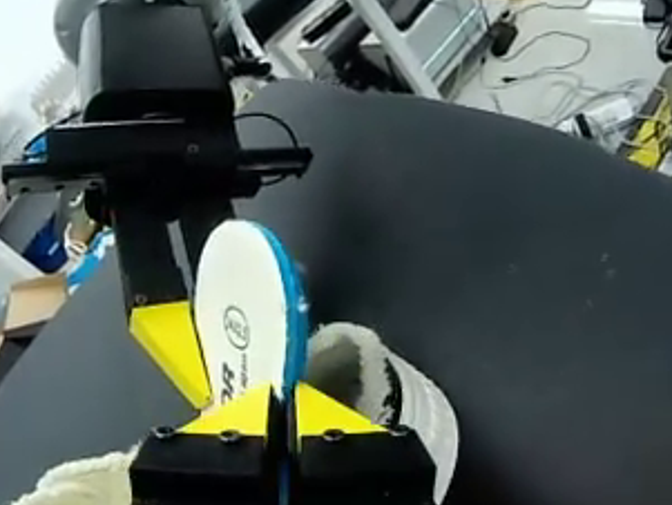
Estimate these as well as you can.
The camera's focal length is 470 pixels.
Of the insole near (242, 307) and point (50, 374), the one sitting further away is point (50, 374).
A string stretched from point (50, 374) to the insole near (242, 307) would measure eighteen inches.
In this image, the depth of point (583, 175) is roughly eight inches.
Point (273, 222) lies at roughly fourteen inches from the camera.
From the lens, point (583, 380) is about six inches away.
